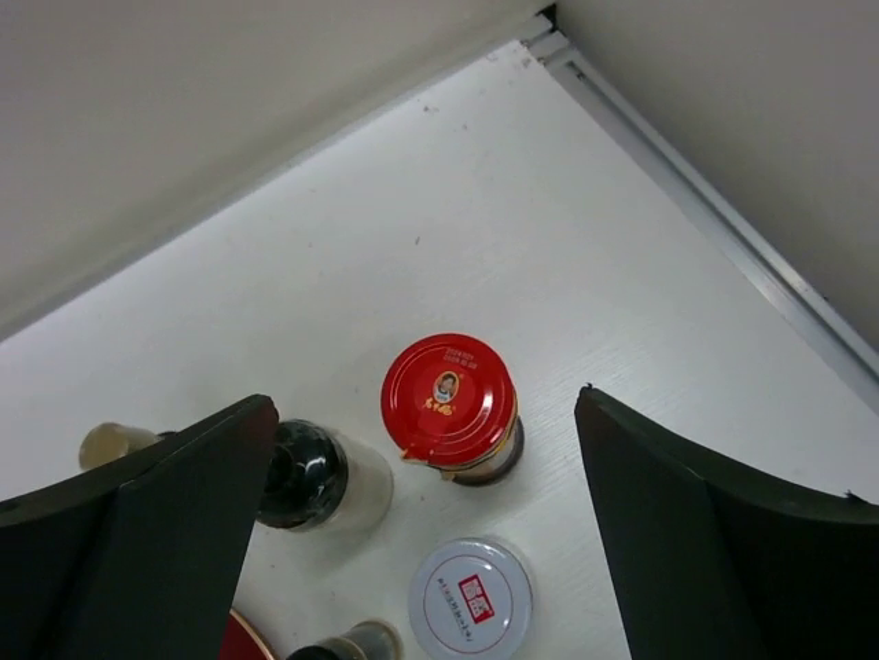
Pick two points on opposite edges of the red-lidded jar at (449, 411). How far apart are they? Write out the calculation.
Physical span ≈ 6.3 cm
Endpoints: (386, 425), (515, 398)
Span in the image = sqrt((515 - 386)^2 + (425 - 398)^2) = 132 px
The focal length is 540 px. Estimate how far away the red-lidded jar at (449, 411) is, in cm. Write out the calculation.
Depth = focal length * physical span / span in the image = 540 * 6.3 / 132 = 25.8 cm
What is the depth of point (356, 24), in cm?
45.4
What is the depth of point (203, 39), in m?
0.403
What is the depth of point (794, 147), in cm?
36.7
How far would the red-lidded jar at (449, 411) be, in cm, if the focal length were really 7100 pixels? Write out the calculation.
Depth = focal length * physical span / span in the image = 7100 * 6.3 / 132 = 338.9 cm
